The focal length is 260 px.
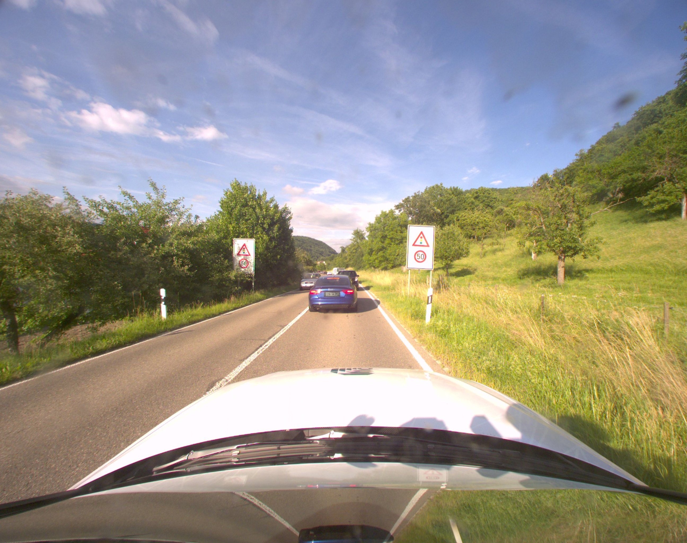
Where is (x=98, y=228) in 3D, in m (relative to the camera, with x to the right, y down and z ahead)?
(-10.13, -1.65, 10.45)

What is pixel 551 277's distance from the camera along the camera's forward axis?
16136 mm

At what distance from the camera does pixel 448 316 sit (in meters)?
7.20

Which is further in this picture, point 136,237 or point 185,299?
point 185,299

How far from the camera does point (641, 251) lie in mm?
15695

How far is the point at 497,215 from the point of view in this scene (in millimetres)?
46991

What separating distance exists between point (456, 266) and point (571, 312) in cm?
2984

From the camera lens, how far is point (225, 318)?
8.52 m

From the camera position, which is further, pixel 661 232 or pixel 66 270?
pixel 661 232

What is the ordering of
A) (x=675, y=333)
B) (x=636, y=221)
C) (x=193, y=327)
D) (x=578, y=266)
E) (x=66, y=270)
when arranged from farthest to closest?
1. (x=636, y=221)
2. (x=578, y=266)
3. (x=66, y=270)
4. (x=193, y=327)
5. (x=675, y=333)

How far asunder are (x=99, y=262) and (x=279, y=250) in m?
11.7

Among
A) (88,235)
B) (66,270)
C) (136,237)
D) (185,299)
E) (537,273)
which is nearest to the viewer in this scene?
(66,270)

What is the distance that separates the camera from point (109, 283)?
874cm

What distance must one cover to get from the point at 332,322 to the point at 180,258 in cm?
915

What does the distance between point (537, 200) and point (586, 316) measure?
34.1 ft

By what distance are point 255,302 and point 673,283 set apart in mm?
17750

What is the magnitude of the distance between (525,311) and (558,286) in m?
7.70

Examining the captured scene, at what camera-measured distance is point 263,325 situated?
7.14 m

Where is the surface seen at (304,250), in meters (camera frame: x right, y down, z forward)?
(-8.51, -3.64, 49.76)

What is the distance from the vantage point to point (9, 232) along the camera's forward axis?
6.93m

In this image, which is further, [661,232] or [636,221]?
[636,221]

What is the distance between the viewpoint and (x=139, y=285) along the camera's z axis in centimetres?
941

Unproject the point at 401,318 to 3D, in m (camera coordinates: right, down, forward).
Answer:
(1.63, 1.46, 7.84)
